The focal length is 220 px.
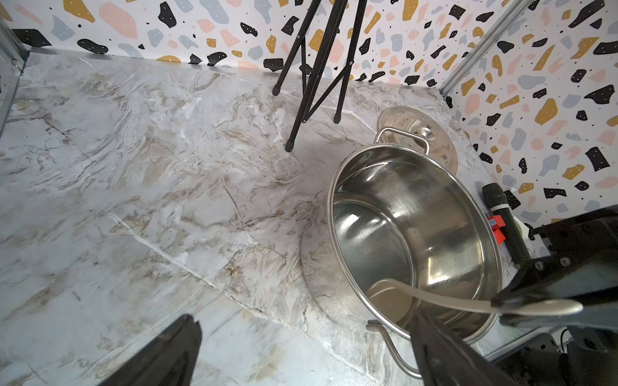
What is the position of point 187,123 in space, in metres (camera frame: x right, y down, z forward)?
(-0.244, -0.151, 0.447)

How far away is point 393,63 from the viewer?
2.269 ft

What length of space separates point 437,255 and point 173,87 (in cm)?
63.4

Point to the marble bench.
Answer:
(150, 207)

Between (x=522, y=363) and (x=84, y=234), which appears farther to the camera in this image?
(x=522, y=363)

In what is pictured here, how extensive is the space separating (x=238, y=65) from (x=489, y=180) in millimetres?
794

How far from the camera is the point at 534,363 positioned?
0.41m

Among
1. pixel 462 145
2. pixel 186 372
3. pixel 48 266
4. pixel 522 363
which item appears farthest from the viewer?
pixel 462 145

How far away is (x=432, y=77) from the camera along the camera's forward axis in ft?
2.56

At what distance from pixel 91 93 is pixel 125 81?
0.06 metres

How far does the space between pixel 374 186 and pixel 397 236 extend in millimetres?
128

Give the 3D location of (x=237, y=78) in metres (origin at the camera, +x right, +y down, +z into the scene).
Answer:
(-0.170, -0.285, 0.539)

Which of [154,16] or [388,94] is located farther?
[388,94]

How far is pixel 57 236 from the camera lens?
312 millimetres

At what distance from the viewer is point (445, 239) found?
0.39 metres

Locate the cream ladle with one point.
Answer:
(391,300)

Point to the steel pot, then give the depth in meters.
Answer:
[418, 207], 0.422 meters

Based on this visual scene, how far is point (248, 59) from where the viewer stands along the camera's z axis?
0.57 metres

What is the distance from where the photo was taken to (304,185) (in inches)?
18.28

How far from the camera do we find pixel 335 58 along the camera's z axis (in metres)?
0.64
